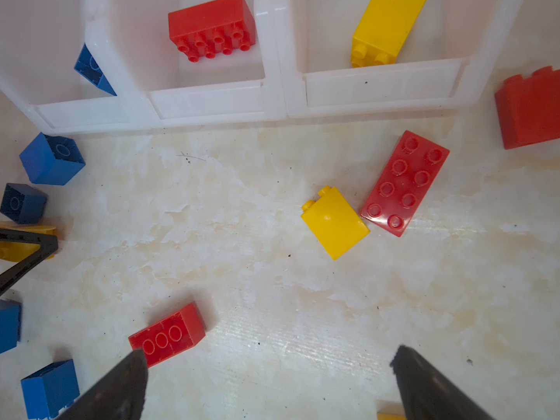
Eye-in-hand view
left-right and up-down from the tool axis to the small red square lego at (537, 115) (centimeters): right 17.2, up 6.5
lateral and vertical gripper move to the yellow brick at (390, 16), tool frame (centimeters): right 8.0, up 11.8
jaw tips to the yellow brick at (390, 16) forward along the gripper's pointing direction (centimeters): 14.1
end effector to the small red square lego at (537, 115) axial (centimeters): 11.0
